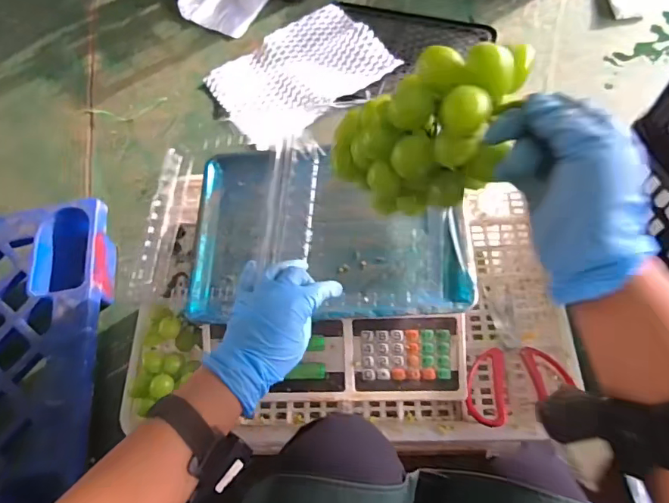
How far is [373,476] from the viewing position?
446 millimetres

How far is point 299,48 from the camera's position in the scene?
129.0cm

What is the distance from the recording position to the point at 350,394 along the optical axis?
1.851ft

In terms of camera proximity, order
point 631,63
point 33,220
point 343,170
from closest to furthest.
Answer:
1. point 343,170
2. point 33,220
3. point 631,63

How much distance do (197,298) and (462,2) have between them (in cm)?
121.4

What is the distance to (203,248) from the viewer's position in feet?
1.878

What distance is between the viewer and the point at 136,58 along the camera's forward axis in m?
1.348

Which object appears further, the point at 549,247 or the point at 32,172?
the point at 32,172

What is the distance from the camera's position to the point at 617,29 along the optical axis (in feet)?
4.197

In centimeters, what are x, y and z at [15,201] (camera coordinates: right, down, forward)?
(-81.9, -12.7, 118.2)

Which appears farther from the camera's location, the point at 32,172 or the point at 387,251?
the point at 32,172

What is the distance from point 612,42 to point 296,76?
86.9cm

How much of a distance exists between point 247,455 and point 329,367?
16.2cm

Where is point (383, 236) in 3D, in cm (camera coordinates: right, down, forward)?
(6.0, -1.8, 57.0)

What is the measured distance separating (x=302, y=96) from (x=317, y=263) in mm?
804

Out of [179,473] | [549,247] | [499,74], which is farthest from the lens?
[179,473]

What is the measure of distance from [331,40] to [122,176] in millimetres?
678

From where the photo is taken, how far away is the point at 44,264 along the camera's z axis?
0.970 meters

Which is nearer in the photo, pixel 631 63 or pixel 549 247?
pixel 549 247

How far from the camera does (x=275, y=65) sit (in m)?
1.277

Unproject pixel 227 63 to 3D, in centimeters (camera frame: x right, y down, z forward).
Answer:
(-30.3, -53.3, 130.5)

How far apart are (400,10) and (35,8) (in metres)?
1.163

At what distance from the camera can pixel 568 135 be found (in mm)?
259
